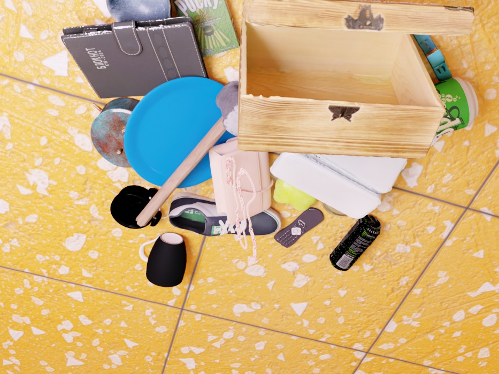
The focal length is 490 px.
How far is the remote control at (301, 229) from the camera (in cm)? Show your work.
Edge pixels: (279, 243), (320, 210)
Actual size across the line of sight ≈ 11.4 cm
Size in pixels = √((320 - 279)² + (243 - 210)²) = 53 px
Depth = focal length · actual size / size in pixels = 490 · 11.4 / 53 = 105.4 cm
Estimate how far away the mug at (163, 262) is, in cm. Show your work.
Edge pixels: (164, 232), (164, 287)
Actual size across the line of sight ≈ 12.0 cm
Size in pixels = 287 - 232 = 55 px
Depth = focal length · actual size / size in pixels = 490 · 12.0 / 55 = 106.9 cm
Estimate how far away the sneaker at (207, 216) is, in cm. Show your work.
Edge pixels: (169, 208), (278, 230)
Actual size across the line of sight ≈ 23.0 cm
Size in pixels = √((278 - 169)² + (230 - 208)²) = 111 px
Depth = focal length · actual size / size in pixels = 490 · 23.0 / 111 = 101.5 cm
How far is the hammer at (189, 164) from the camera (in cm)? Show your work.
Edge pixels: (237, 81), (141, 226)
Actual size across the line of sight ≈ 31.2 cm
Size in pixels = √((237 - 141)² + (226 - 81)²) = 174 px
Depth = focal length · actual size / size in pixels = 490 · 31.2 / 174 = 87.9 cm
